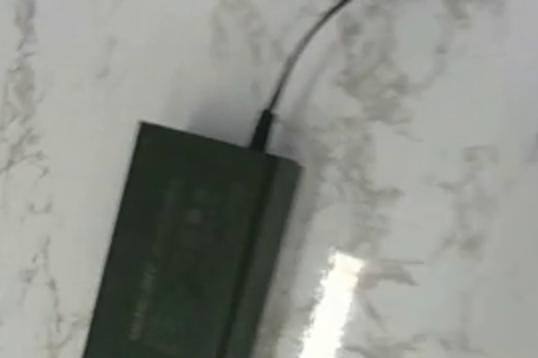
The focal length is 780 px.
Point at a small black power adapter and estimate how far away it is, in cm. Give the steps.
Pixel: (207, 203)
Opposite edges: (106, 258), (265, 298)
Span in the image = √((265 − 106)² + (298 − 258)²) = 164 px
Actual span ≈ 6.3 cm
Depth = focal length × actual span ÷ span in the image = 780 × 6.3 ÷ 164 = 30.0 cm
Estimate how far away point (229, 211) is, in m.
0.282
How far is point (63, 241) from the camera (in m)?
0.348
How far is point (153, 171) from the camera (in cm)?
29.1
